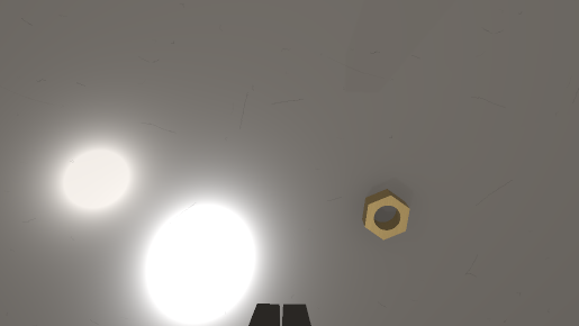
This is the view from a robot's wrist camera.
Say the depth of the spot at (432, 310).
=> Roughly 238 mm.
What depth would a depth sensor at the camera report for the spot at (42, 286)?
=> Roughly 239 mm.
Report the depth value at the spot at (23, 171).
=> Roughly 224 mm.
